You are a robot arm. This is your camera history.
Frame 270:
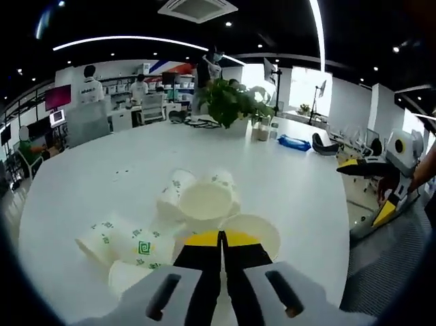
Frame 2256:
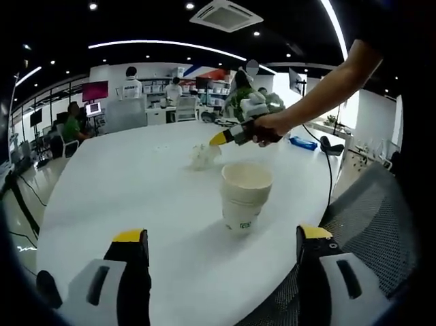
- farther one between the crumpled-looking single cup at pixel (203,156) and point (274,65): Point (274,65)
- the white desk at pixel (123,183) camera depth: 33 cm
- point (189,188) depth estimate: 34 cm
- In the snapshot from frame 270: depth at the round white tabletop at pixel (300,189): 35 cm
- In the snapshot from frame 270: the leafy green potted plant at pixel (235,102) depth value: 60 cm
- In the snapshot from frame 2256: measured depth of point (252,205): 18 cm
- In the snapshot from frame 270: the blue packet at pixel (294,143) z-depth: 65 cm
